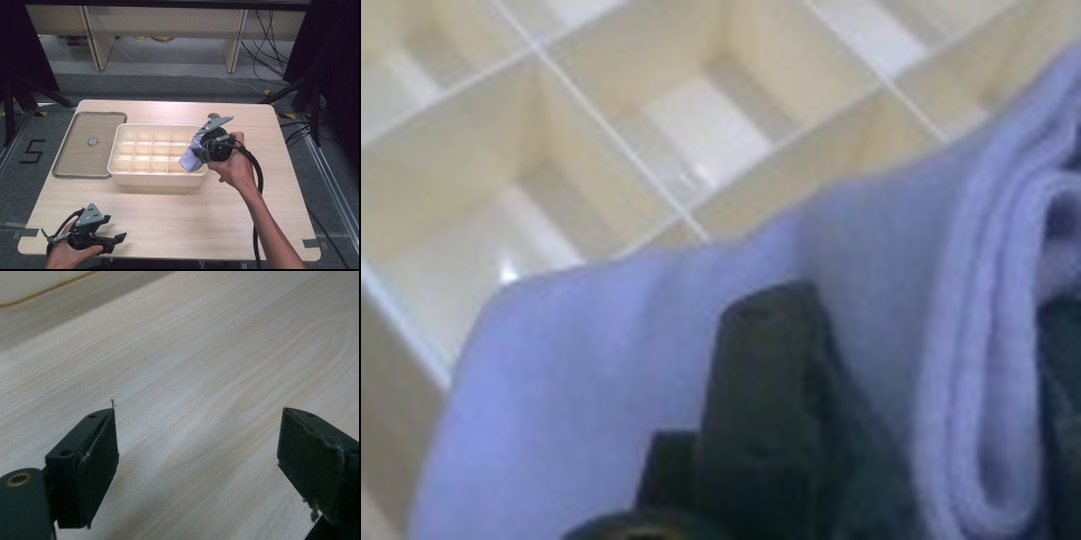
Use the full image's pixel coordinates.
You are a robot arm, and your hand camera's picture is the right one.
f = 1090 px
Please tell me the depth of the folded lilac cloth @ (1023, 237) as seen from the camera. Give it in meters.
Looks like 0.087 meters.
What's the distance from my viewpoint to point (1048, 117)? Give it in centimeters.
9.2 centimeters, roughly.
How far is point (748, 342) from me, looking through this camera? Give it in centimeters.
It's roughly 8.9 centimeters from the lens.
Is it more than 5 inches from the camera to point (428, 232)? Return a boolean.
true
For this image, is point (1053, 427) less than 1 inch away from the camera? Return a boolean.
false
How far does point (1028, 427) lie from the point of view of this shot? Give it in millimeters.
82 millimeters from the camera.
